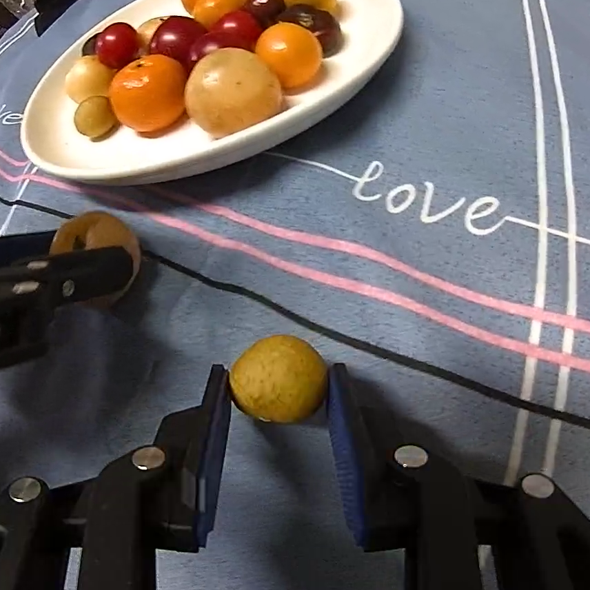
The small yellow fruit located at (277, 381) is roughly 3 centimeters across.
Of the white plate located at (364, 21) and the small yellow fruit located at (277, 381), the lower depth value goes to the small yellow fruit.
